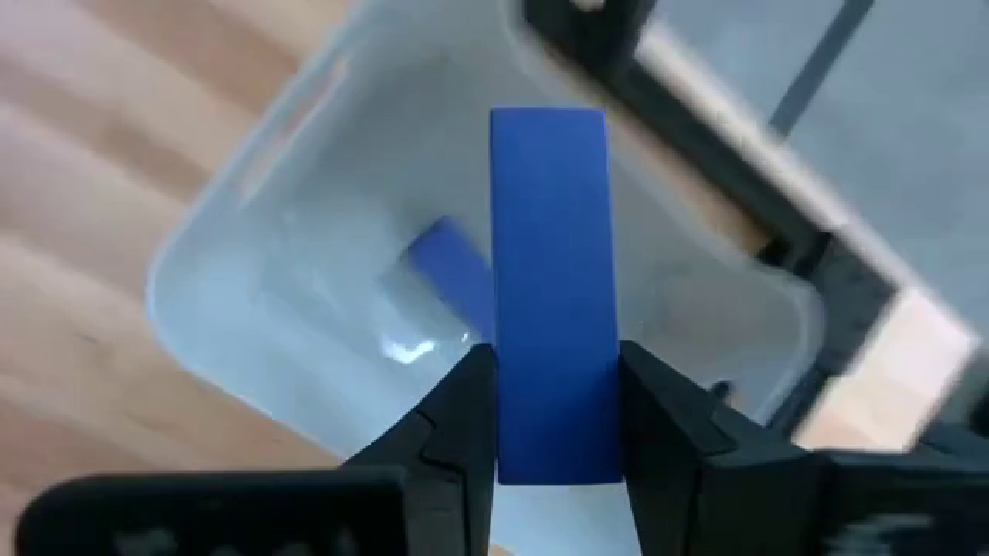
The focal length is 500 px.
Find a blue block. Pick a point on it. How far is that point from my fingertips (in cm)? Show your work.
Where the fingertips would meet: pixel (552, 365), depth ~ 10.9 cm
Blue block: pixel (550, 198), depth ~ 9.7 cm
Forward = object depth - fingertip depth = 9.7 - 10.9 = -1.2 cm
Right of the fingertips ~ -0.1 cm
Down from the fingertips ~ -3.4 cm
Distance = sqrt(forward**2 + right**2 + down**2) = sqrt((-1.2)**2 + (-0.1)**2 + (-3.4)**2) = 3.6 cm
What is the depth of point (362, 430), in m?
0.24
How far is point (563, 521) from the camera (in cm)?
26.3
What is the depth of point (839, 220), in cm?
27.0
